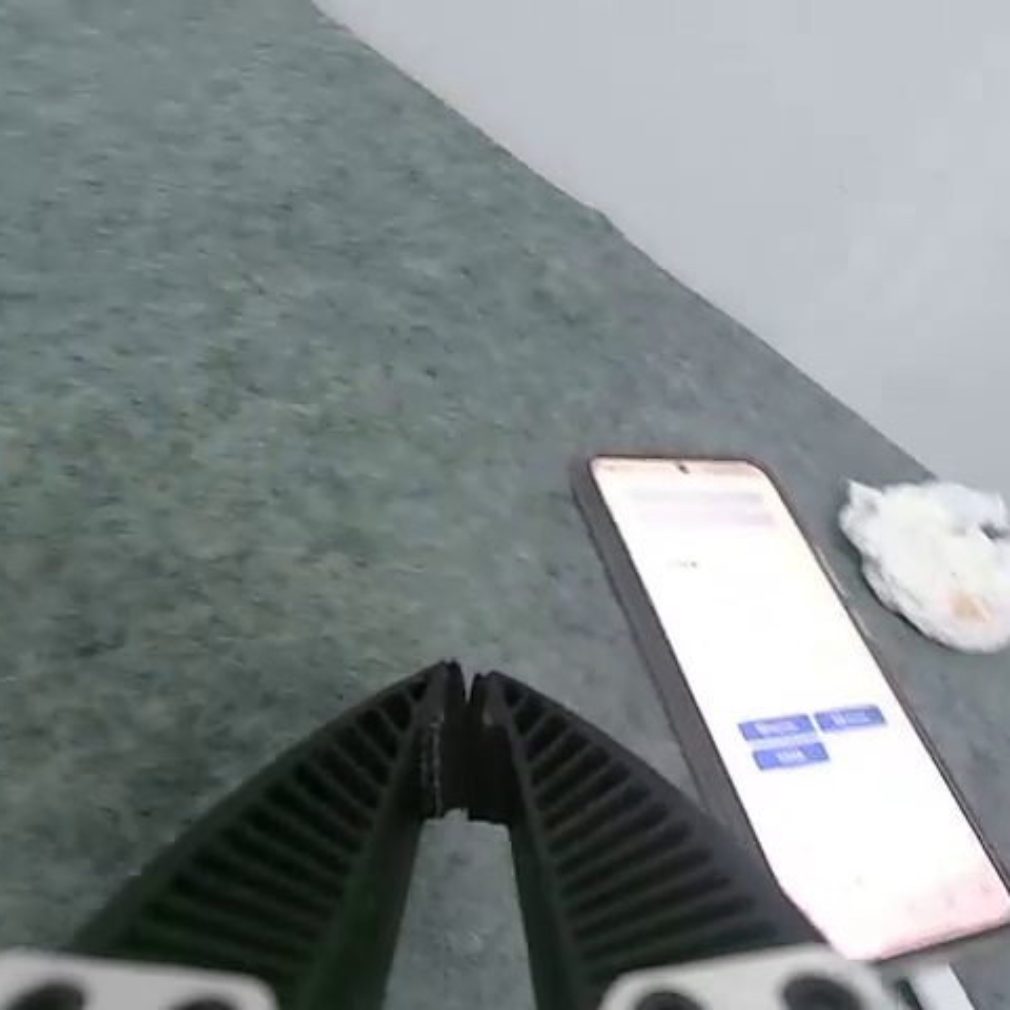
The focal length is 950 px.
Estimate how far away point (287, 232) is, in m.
0.324
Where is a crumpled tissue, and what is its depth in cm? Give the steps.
Location: (941, 556)
Edge pixels: (892, 484), (1009, 643)
Size in pixels = √((1009 - 892)² + (643 - 484)²) = 197 px
Real size ≈ 6.6 cm
Distance = focal length · real size / size in pixels = 950 · 6.6 / 197 = 31.8 cm
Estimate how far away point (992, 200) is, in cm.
38.1
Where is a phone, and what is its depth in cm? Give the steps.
Location: (783, 697)
Edge pixels: (630, 454), (926, 957)
Size in pixels = √((926 - 630)² + (957 - 454)²) = 584 px
Real size ≈ 15.8 cm
Distance = focal length · real size / size in pixels = 950 · 15.8 / 584 = 25.7 cm
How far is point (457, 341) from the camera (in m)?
0.314
